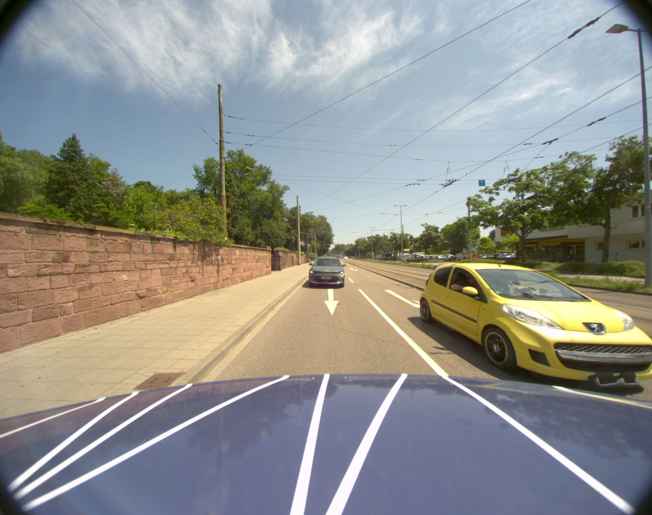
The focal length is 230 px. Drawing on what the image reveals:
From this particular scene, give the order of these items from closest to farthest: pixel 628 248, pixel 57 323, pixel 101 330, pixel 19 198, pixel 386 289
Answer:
1. pixel 57 323
2. pixel 101 330
3. pixel 386 289
4. pixel 19 198
5. pixel 628 248

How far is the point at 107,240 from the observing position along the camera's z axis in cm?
478

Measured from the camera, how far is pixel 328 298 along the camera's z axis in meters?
9.11

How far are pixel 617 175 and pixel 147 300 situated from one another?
99.9 ft

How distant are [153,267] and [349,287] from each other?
8956 mm

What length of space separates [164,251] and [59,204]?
2856 cm

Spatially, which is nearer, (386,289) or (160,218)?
(160,218)

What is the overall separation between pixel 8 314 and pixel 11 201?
110 ft

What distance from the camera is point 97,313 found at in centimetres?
454

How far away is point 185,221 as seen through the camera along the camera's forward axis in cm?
853

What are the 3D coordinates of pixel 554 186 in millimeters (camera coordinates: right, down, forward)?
(23451, -7551, 23605)

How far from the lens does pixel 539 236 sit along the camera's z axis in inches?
1233

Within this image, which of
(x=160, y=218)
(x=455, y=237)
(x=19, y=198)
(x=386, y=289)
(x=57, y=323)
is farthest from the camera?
(x=455, y=237)

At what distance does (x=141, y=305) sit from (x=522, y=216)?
100ft

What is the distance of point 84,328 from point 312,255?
54.8 metres

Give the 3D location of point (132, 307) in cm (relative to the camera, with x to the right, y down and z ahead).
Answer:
(-456, 112, 537)

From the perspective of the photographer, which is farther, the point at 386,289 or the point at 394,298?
the point at 386,289

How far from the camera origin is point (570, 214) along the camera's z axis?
775 inches

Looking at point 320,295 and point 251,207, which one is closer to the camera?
point 320,295

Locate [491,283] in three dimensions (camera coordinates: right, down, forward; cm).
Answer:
(331, 46, 461)

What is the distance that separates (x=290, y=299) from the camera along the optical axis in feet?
29.2

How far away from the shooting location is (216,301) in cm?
767

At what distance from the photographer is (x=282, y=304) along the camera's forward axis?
25.7 feet
